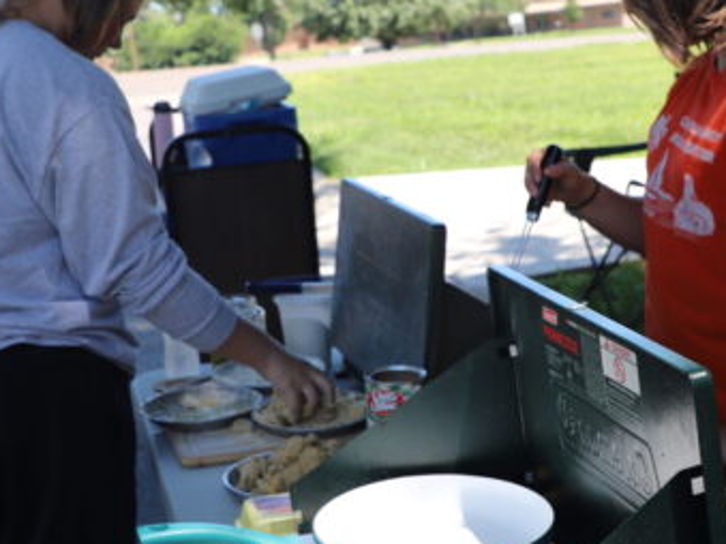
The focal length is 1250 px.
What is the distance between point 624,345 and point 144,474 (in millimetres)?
4056

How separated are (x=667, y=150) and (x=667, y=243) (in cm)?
15

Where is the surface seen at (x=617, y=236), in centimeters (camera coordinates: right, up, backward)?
(52, 7, -252)

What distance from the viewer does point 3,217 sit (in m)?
2.15

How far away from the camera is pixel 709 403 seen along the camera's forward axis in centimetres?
113

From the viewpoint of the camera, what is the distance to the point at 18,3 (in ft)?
7.49

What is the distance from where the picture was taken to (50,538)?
2.26 meters

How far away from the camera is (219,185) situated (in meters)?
3.94

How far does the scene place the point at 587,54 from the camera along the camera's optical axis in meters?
22.6

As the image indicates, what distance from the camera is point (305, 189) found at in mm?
4002

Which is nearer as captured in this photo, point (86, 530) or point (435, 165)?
point (86, 530)

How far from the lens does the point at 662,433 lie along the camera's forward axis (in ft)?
4.03

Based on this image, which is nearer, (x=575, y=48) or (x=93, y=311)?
(x=93, y=311)

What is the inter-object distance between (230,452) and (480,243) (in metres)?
5.43

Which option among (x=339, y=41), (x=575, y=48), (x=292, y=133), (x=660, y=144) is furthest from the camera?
(x=339, y=41)

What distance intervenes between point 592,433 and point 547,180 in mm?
1058

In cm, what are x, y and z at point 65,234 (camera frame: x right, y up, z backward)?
(-51, 7, -216)

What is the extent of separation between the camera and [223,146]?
15.1 ft

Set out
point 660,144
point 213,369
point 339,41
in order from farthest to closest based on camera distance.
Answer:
point 339,41 > point 213,369 > point 660,144

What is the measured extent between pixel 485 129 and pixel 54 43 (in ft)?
36.6

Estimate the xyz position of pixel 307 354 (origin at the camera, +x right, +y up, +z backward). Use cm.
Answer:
(-13, -19, -285)

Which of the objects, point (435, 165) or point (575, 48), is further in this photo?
point (575, 48)

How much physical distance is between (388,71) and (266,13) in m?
28.5
